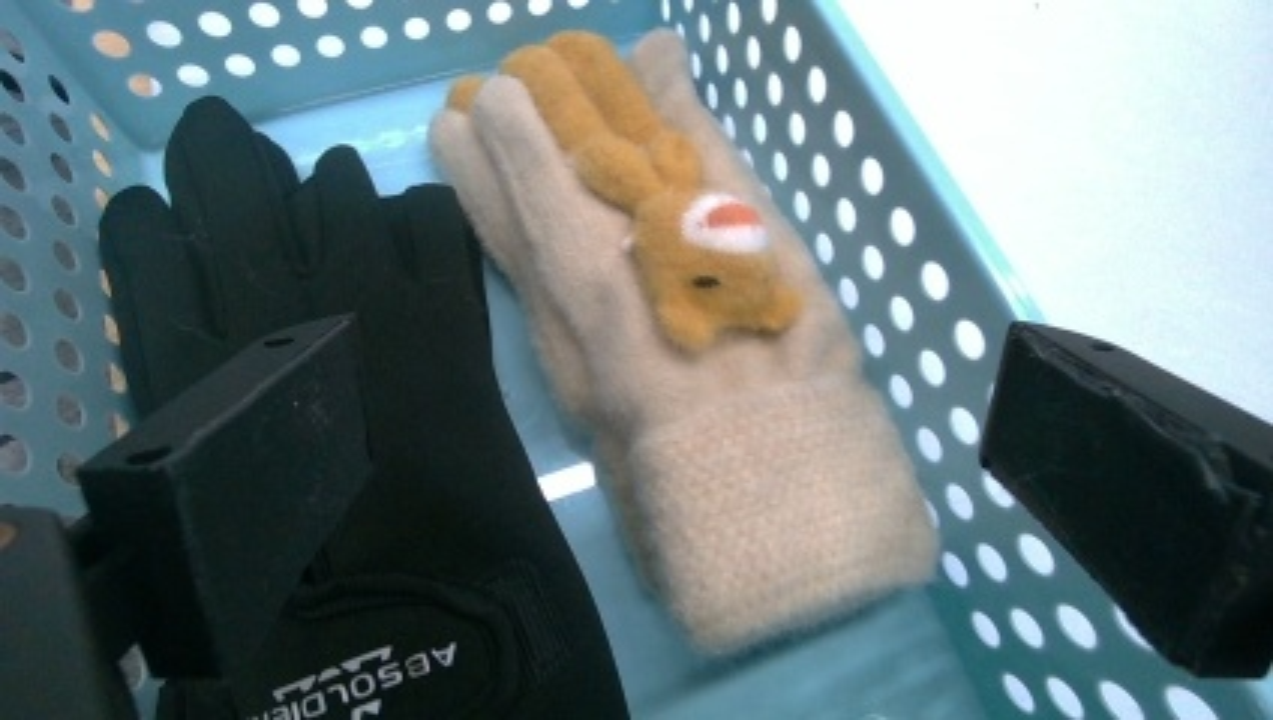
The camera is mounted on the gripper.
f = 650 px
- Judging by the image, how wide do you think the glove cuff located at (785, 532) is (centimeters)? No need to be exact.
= 7
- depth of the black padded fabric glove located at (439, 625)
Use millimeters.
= 145
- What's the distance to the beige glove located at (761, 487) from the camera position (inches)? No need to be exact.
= 6
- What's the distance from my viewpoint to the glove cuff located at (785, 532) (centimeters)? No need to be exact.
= 14
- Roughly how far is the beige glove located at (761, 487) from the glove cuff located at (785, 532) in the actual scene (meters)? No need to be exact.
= 0.01
